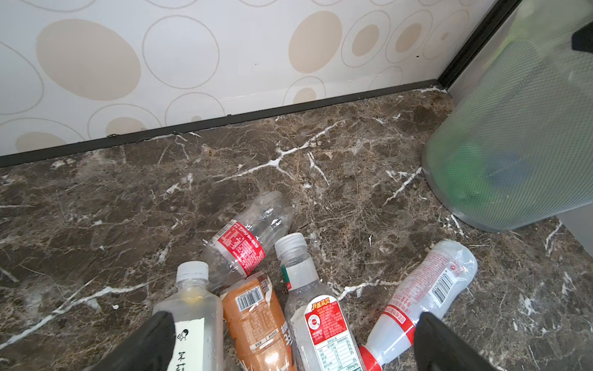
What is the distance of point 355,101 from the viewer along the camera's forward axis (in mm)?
530

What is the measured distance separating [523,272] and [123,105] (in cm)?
69.3

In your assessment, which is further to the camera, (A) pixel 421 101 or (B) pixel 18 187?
(A) pixel 421 101

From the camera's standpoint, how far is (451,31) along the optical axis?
547mm

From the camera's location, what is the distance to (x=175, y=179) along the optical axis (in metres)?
0.362

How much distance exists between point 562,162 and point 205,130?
508 millimetres

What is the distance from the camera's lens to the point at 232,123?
0.455 m

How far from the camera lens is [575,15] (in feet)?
0.905

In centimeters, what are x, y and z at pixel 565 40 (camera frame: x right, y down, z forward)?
(30.5, -15.4, 27.9)

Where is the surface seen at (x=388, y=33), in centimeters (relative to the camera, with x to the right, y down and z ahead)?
(18.1, -28.1, 48.4)

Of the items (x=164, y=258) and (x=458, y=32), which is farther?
(x=458, y=32)

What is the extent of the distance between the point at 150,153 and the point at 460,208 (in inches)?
21.00

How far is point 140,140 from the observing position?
1.260 ft

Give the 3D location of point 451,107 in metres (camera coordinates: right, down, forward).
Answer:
(0.372, -0.175, 0.589)

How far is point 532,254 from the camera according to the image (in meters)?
0.429

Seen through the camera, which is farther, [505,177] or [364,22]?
[364,22]

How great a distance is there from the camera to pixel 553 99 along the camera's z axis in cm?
28.5

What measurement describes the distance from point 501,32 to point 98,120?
81.9 centimetres

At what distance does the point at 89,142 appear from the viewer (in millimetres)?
382

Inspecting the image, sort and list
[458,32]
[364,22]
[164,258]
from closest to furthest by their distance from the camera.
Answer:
1. [164,258]
2. [364,22]
3. [458,32]

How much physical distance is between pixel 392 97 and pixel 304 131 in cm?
24.9

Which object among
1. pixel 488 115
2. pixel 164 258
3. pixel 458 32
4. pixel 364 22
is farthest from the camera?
pixel 458 32

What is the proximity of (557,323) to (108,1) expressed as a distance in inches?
29.00
